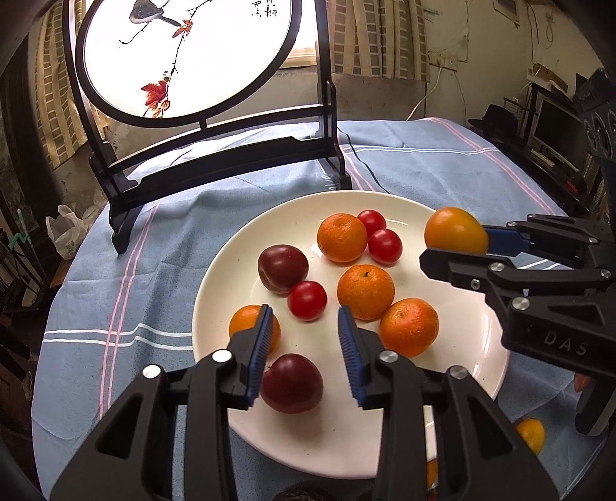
- How far should the jaws open to grab the red tomato near (307, 300)?
- 2.9 centimetres.
- I'd like the distance from the camera to the red tomato near (307, 300).
- 17.2 centimetres.
- Looking at this photo, is the small orange near (341, 235) or the white plate near (334, 441) farther from where the picture was taken?
- The small orange.
- I'm curious how wide the small orange near (341, 235) is.
- 4.5 centimetres.
